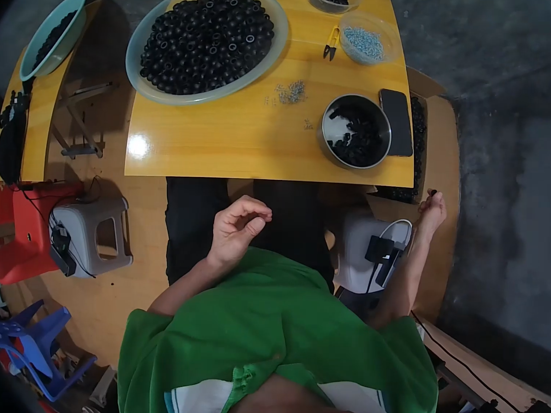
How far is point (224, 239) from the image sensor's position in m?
0.303

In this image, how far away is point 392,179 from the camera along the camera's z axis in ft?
1.340

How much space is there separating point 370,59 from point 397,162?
0.232 m

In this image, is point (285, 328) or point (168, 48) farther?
point (168, 48)

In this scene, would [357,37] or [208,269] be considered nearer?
[208,269]

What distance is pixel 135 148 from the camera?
362 millimetres

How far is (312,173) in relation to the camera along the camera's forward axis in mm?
388

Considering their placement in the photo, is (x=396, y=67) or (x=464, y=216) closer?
(x=396, y=67)

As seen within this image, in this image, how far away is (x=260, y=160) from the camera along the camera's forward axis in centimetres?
38.1

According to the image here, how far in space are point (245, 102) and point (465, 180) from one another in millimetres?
1233

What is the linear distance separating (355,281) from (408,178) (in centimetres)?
37.8

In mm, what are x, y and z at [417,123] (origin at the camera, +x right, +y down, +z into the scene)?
(553, -326, 707)

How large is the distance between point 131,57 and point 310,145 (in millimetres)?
373

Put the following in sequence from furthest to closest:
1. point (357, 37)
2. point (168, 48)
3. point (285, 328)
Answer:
point (357, 37) → point (168, 48) → point (285, 328)

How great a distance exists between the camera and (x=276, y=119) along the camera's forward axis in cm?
37.9

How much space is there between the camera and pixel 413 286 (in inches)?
14.50

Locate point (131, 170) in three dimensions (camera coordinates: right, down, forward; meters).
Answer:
(-0.279, -0.063, 0.362)

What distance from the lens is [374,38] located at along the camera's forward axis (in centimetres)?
36.7

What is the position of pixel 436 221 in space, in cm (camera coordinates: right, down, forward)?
(32.3, 3.5, 36.7)

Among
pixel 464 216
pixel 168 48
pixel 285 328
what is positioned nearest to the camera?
pixel 285 328

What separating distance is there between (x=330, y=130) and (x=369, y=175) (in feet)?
0.378

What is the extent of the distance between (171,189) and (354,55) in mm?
512

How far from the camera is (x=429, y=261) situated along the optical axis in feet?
3.656
